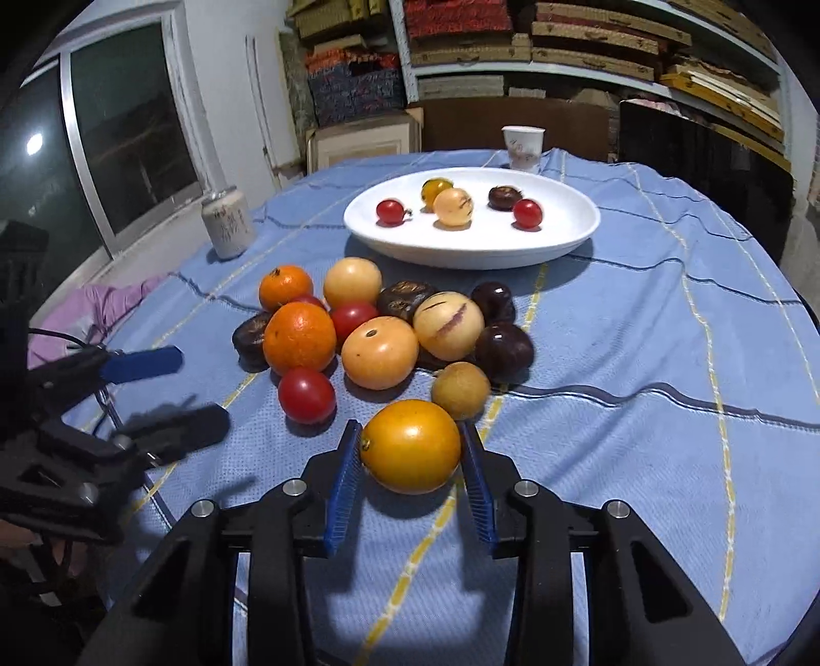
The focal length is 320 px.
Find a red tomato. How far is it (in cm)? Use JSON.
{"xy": [306, 392], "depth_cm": 15.0}
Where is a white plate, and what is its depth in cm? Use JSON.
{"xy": [425, 246], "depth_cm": 20.8}
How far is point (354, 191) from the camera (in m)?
0.48
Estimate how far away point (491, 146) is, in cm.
112.9
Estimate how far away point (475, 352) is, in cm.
16.8
